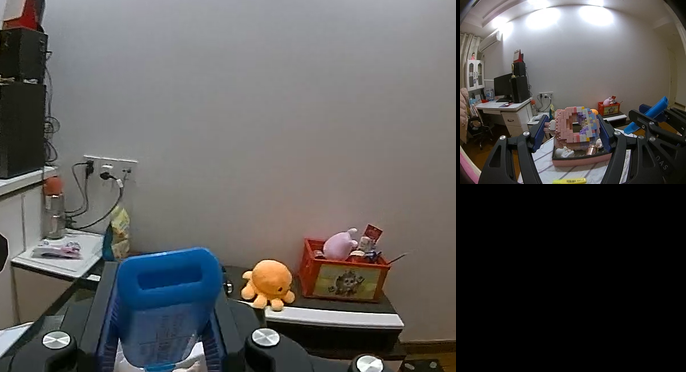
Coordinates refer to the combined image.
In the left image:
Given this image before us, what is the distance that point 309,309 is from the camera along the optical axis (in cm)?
118.1

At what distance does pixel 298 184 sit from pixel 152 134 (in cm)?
62.6

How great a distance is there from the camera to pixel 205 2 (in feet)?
4.225

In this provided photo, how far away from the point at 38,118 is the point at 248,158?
87.6cm

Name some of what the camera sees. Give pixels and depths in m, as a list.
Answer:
- blue plastic case (167, 303): 0.083 m

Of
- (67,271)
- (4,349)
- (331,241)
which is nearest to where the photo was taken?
(4,349)

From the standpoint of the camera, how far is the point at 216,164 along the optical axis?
1411 mm

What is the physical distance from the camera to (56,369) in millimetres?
63

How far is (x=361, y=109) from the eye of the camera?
1349mm

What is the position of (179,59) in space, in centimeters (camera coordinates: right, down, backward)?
(-18.1, -50.3, -133.8)

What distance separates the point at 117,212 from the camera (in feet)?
4.410

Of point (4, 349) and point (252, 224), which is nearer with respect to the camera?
point (4, 349)

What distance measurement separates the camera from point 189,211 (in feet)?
4.766

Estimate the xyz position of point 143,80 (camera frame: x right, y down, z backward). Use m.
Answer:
(-0.331, -0.430, -1.358)

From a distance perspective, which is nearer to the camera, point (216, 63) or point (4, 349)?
point (4, 349)

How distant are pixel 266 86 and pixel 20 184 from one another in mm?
1020

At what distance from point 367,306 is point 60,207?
1311mm

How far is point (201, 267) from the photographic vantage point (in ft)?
0.285
